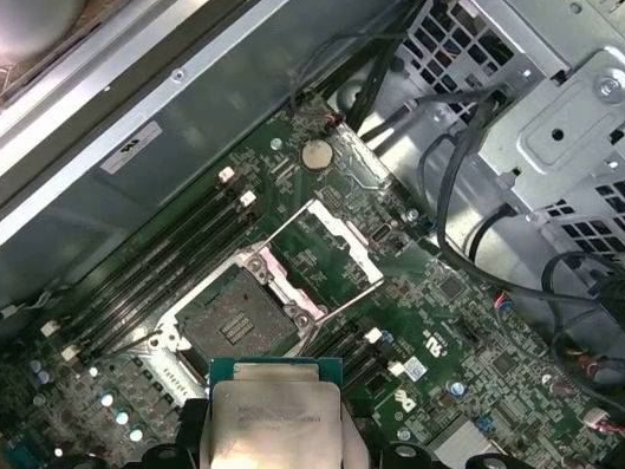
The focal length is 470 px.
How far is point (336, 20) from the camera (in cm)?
25.7
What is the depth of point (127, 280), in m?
0.305
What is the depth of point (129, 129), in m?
0.164
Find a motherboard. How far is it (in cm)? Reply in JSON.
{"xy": [294, 251], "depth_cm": 30.7}
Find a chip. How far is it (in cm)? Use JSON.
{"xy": [242, 324], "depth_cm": 30.1}
